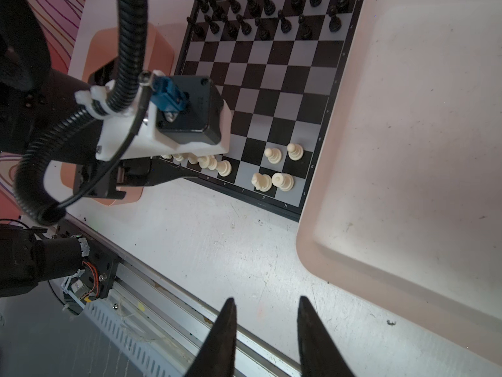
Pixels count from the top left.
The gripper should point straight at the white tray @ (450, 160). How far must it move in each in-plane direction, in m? That's 0.164 meters to the right and 0.021 meters up.
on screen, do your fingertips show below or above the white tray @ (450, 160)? In the frame, the fingertips are below the white tray @ (450, 160).
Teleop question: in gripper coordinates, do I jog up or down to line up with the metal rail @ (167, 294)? For pointing at the metal rail @ (167, 294), the required vertical shift in the tool frame is down.
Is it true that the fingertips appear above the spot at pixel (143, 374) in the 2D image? Yes.
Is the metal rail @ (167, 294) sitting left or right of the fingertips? That's left.
